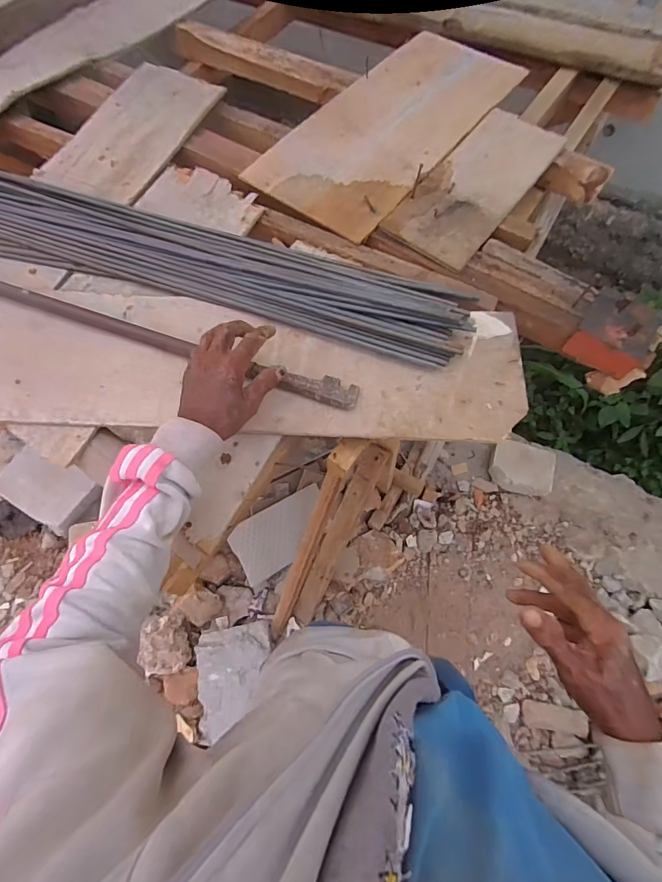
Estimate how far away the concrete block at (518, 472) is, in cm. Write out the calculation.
Edges: (489, 463), (554, 476)
Physical span ≈ 23.3 cm
Apparent span = √((554 − 489)² + (476 − 463)²) = 66 px
Focal length ≈ 420 px
Distance from the camera = focal length × physical span ÷ apparent span = 420 × 23.3 ÷ 66 = 148.3 cm
